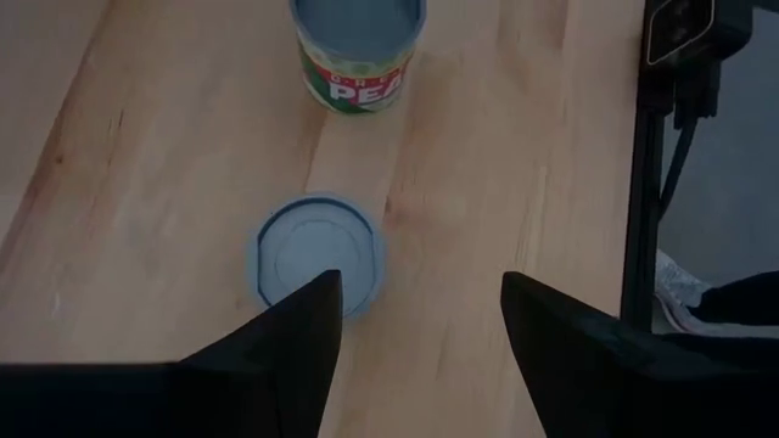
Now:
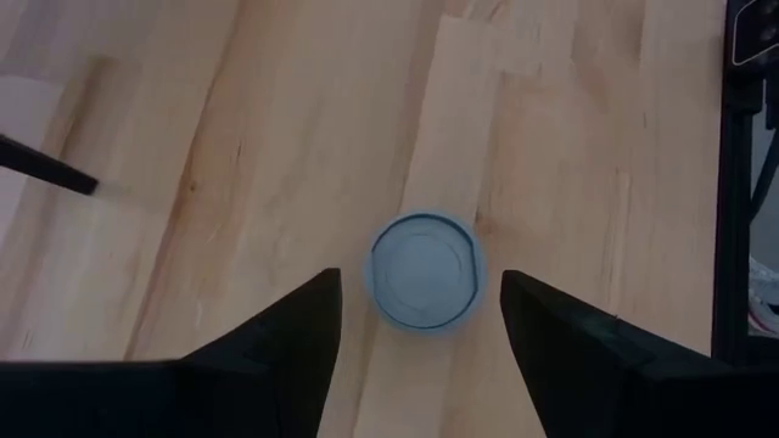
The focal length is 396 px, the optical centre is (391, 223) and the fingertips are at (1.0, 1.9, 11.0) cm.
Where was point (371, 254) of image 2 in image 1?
[258, 241]
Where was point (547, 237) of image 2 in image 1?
[460, 228]
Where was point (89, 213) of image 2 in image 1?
out of view
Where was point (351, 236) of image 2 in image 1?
[244, 221]
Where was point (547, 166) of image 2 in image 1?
[465, 154]
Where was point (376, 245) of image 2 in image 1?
[265, 231]
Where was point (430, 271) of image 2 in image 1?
[325, 261]
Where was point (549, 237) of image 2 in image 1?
[463, 228]
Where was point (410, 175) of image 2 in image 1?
[317, 156]
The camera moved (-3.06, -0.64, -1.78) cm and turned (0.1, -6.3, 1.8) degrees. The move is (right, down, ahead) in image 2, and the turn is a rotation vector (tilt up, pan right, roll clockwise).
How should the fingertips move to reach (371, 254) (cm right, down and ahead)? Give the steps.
In image 1: (258, 241)
Lens distortion: small
With the camera's turn undone = (258, 241) rotated by (-0.1, 6.3, -1.8) degrees = (306, 245)
Parallax in x = 306 - 371 = -65 px
Pixels from centre = 306 - 391 = -85 px
Depth = (focal length × move right - pixels from centre × move ahead) / parallax = (396 × (-3.06) - (-85) × (-1.78)) / (-65) = (-1211.76 - 151.3) / (-65) = -1363.06 / (-65) = 21.0 cm
Right of the camera = (x - centre x) × depth / focal length = (371 - 391) × 21.0 / 396 = -1.1 cm
Down from the camera = (y - centre y) × depth / focal length = (254 - 223) × 21.0 / 396 = 1.6 cm
Offset = (right, down, depth) - fingertips = (-1.1, 1.6, 21.0) - (1.0, 1.9, 11.0) = (-2.1, -0.3, 10.0) cm
If I closed now, would that point be between the fingertips? no
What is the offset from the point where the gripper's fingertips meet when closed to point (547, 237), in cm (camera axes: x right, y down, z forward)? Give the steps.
In image 1: (460, 228)
Lens distortion: small
With the camera's turn undone = (460, 228) rotated by (-0.1, 6.3, -1.8) degrees = (506, 226)
Parallax in x = 506 - 547 = -41 px
Pixels from centre = 506 - 391 = 115 px
Depth = (focal length × move right - pixels from centre × move ahead) / parallax = (396 × (-3.06) - 115 × (-1.78)) / (-41) = (-1211.76 - (-204.7)) / (-41) = -1007.06 / (-41) = 24.6 cm
Right of the camera = (x - centre x) × depth / focal length = (547 - 391) × 24.6 / 396 = 9.7 cm
Down from the camera = (y - centre y) × depth / focal length = (237 - 223) × 24.6 / 396 = 0.9 cm
Offset = (right, down, depth) - fingertips = (9.7, 0.9, 24.6) - (1.0, 1.9, 11.0) = (8.7, -1.0, 13.6) cm
If I closed now, would that point be between the fingertips? no
